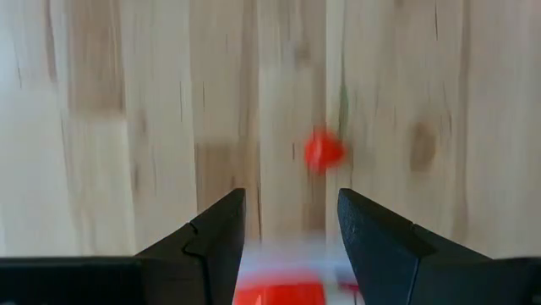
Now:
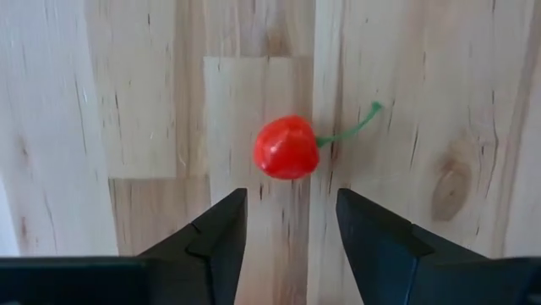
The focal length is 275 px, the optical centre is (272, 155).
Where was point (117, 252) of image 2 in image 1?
[195, 197]
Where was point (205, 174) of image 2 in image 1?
[258, 141]
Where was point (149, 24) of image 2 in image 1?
[226, 46]
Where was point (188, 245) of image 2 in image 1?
on the gripper
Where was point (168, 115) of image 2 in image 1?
[235, 101]
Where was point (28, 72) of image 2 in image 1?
[152, 77]
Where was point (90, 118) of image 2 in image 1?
[187, 104]
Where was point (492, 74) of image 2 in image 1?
[440, 69]
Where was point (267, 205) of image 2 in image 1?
[298, 161]
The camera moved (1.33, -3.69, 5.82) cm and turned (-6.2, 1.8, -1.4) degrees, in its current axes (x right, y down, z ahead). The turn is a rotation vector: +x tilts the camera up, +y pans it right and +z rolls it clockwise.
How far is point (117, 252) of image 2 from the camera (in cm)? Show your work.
Same point in image 1: (195, 197)
Lens distortion: small
With the camera's turn undone = (195, 197) rotated by (6.2, -1.8, 1.4) degrees = (186, 165)
Disparity in y = 165 - 252 = -87 px
Pixels from centre = 165 - 155 = 10 px
Depth = (focal length · move down - pixels from centre · move ahead) / disparity = (275 · (-3.69) - 10 · 5.82) / (-87) = (-1014.75 - 58.2) / (-87) = -1072.95 / (-87) = 12.3 cm
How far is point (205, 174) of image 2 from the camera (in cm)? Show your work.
Same point in image 1: (258, 141)
Lens distortion: small
With the camera's turn undone = (258, 141) rotated by (6.2, -1.8, 1.4) degrees = (250, 110)
Disparity in y = 110 - 174 = -64 px
Pixels from centre = 110 - 155 = -45 px
Depth = (focal length · move down - pixels from centre · move ahead) / disparity = (275 · (-3.69) - (-45) · 5.82) / (-64) = (-1014.75 - (-261.9)) / (-64) = -752.85 / (-64) = 11.8 cm
